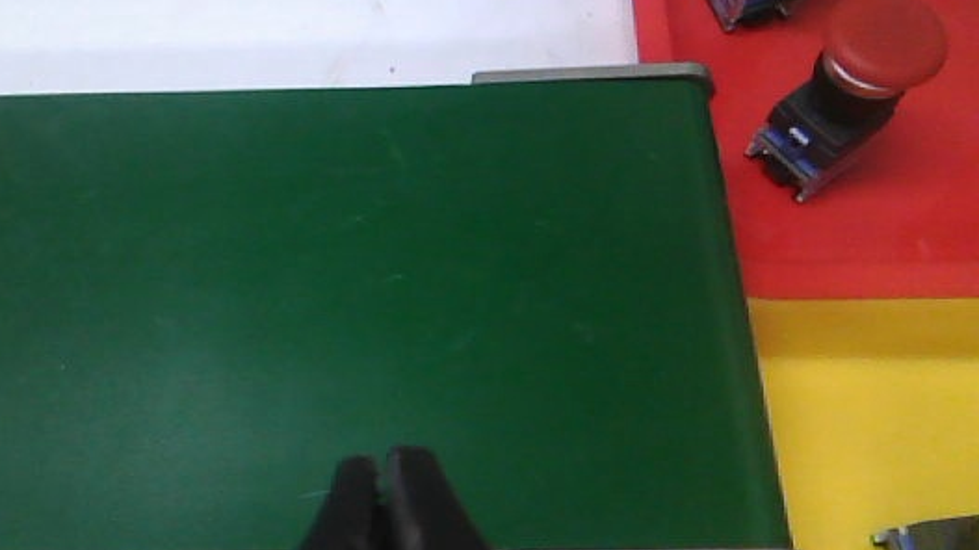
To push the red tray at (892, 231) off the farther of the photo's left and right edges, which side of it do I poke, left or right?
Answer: Right
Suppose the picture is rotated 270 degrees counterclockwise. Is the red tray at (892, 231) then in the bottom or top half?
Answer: Bottom
